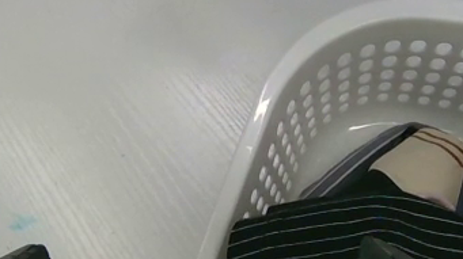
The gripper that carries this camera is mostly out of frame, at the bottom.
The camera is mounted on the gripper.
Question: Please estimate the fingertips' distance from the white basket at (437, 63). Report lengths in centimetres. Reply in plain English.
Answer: The separation between the fingertips and the white basket at (437, 63) measures 17.8 centimetres.

